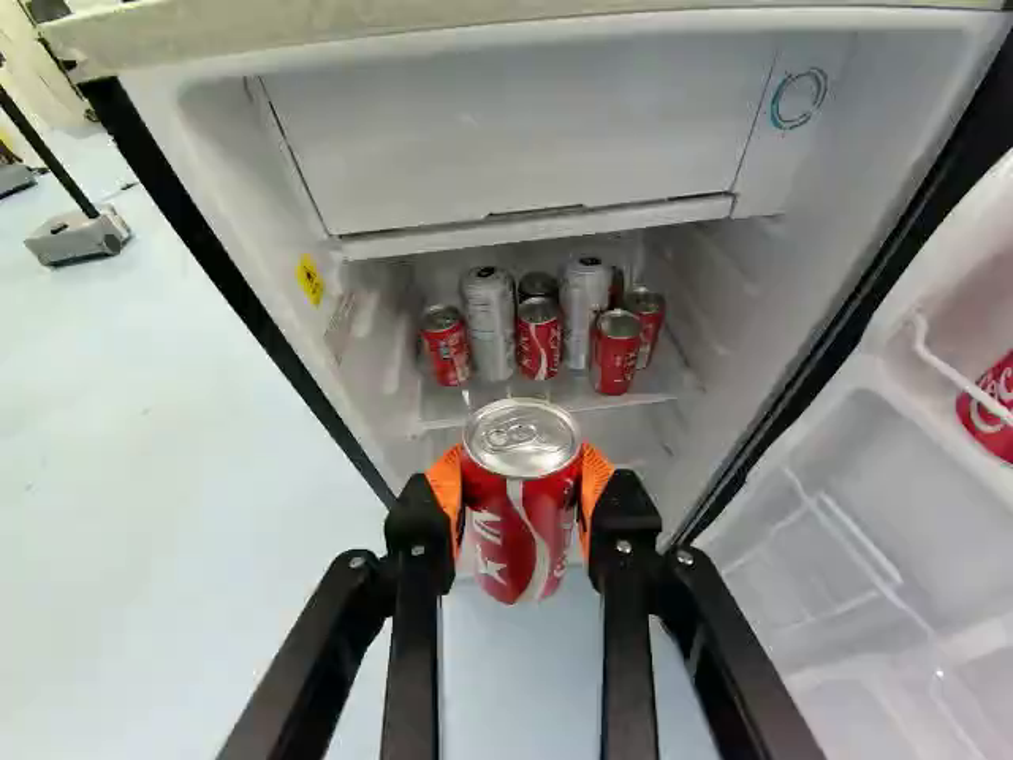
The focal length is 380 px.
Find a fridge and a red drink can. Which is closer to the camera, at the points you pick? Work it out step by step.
Fridge: at (793, 170), depth: about 29.8 cm
Red drink can: at (540, 325), depth: about 45.0 cm
Depths: 29.8 < 45.0
Answer: fridge
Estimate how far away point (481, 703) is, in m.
0.613
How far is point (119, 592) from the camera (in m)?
0.748
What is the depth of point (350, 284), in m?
0.348
